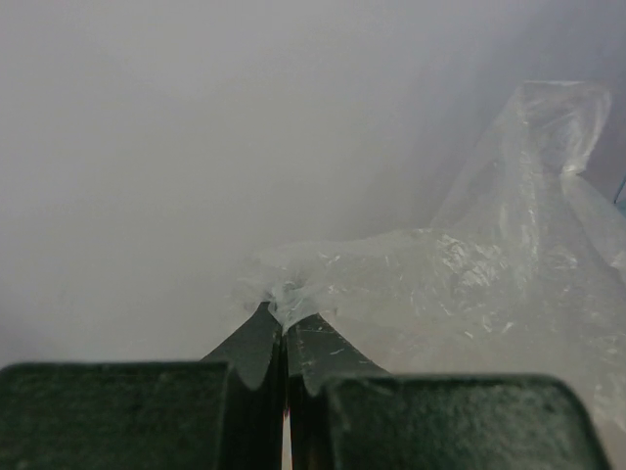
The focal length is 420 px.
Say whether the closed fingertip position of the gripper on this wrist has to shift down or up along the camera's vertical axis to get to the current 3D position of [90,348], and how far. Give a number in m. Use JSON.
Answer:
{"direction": "down", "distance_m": 0.122}

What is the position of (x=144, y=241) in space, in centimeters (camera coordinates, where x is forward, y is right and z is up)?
(47.4, -19.4, -0.7)

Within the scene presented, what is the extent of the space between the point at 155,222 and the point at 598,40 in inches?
22.93

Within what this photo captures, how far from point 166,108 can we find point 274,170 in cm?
13.4

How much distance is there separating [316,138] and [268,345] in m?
0.415

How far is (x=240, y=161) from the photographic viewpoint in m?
0.465

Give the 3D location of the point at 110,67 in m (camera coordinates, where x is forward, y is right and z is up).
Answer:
(0.383, -0.191, 0.157)

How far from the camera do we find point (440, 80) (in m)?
0.499

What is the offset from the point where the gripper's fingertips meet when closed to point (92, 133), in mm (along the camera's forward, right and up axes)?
(256, -210, 120)

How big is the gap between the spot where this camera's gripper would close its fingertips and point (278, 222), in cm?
37.0

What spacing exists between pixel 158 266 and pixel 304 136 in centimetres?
22.9

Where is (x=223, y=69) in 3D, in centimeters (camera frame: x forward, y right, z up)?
(41.6, -9.0, 16.5)

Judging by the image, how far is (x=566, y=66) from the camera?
54.1cm

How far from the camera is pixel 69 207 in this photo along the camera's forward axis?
430mm

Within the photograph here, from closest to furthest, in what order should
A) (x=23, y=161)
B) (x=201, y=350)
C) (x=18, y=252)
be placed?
(x=23, y=161) < (x=18, y=252) < (x=201, y=350)

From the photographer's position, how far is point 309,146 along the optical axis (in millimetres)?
483

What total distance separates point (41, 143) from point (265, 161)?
0.741 ft

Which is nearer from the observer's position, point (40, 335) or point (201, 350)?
point (40, 335)

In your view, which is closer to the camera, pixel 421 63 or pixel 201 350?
pixel 421 63

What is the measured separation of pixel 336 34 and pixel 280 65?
6.7cm

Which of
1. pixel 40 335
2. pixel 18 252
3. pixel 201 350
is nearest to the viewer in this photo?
pixel 18 252

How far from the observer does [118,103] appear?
40.0cm

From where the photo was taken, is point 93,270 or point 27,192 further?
point 93,270

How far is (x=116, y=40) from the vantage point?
0.375 m

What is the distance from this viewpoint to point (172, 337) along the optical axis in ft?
1.778

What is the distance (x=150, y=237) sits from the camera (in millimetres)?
474

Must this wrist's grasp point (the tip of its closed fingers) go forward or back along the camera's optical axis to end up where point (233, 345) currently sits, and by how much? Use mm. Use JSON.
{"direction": "back", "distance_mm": 61}
